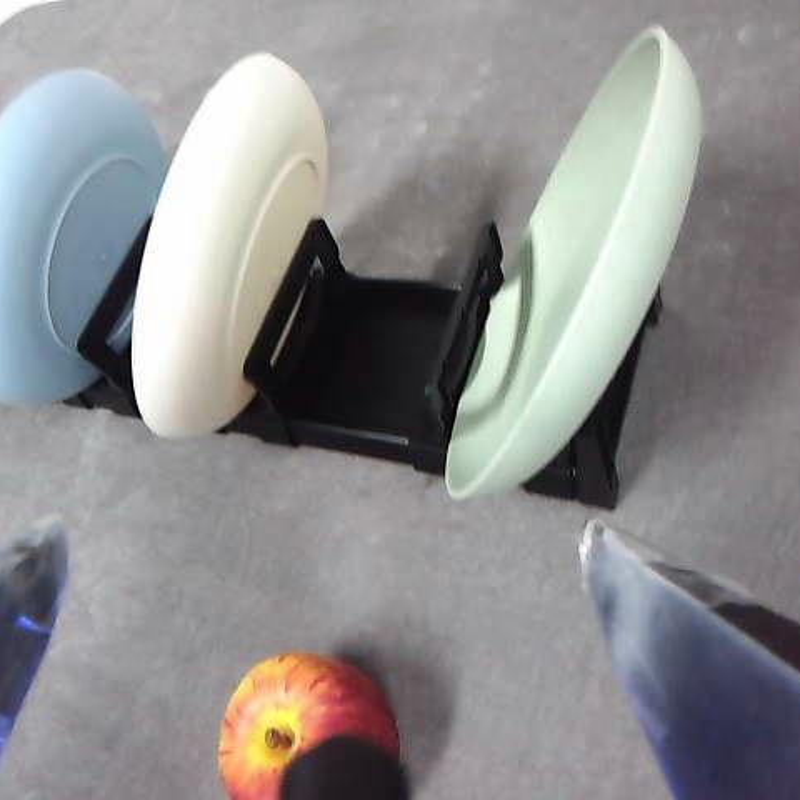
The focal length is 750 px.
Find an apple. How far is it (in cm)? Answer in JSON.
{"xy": [297, 700], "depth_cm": 30.0}
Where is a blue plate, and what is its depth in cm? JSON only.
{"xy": [64, 175], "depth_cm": 38.5}
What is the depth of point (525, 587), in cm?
35.2
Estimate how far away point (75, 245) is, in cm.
41.2
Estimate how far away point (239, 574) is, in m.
0.412
